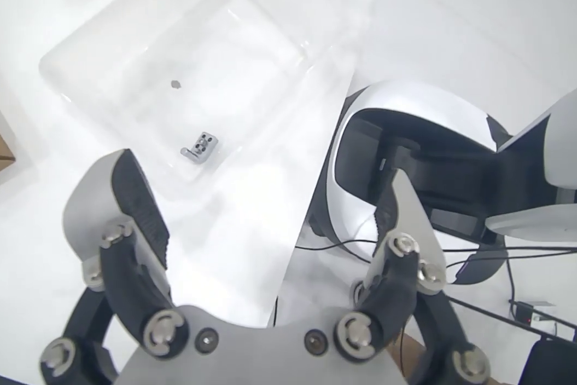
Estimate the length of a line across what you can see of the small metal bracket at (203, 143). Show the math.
True size ~ 4.6 cm
Edge pixels: (189, 159), (212, 135)
Size in the image = sqrt((212 - 189)**2 + (159 - 135)**2) = 33 px
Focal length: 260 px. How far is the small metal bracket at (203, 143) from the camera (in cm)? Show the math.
Distance = focal length * true size / size in the image = 260 * 4.6 / 33 = 36.2 cm
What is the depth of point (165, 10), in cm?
36.7
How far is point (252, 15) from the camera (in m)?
0.399
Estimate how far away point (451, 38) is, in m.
1.229
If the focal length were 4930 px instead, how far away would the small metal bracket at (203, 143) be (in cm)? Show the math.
Distance = focal length * true size / size in the image = 4930 * 4.6 / 33 = 687.2 cm
